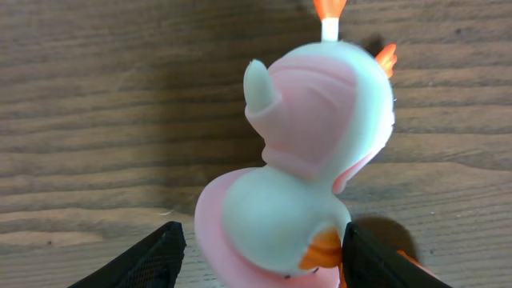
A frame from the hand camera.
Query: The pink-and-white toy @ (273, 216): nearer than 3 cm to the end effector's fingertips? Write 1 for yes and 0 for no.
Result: 1
